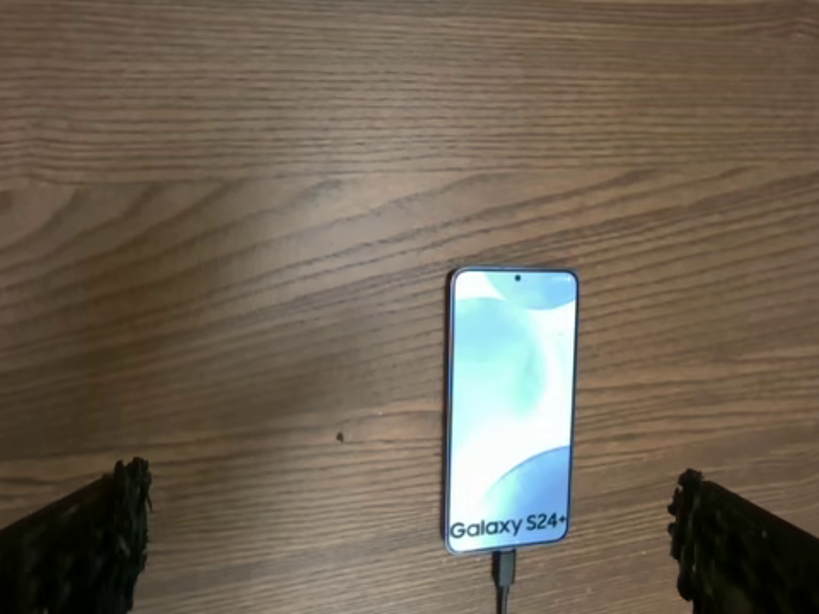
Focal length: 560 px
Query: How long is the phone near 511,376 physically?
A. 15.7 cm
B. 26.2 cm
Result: A. 15.7 cm
